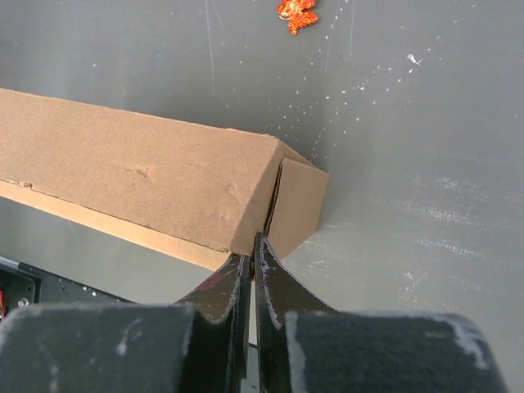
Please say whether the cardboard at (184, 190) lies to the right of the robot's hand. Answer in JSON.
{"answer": false}
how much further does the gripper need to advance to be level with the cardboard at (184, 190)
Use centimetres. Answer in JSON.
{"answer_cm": 2.6}
